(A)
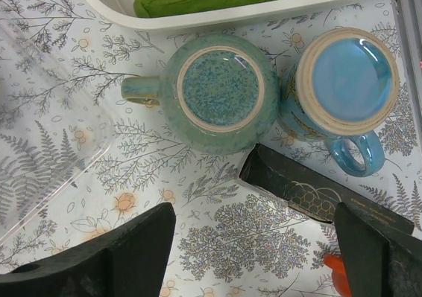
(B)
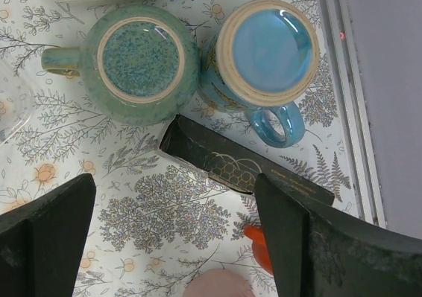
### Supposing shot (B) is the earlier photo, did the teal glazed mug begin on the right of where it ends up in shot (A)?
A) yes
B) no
B

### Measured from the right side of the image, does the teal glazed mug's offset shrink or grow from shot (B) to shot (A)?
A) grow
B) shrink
B

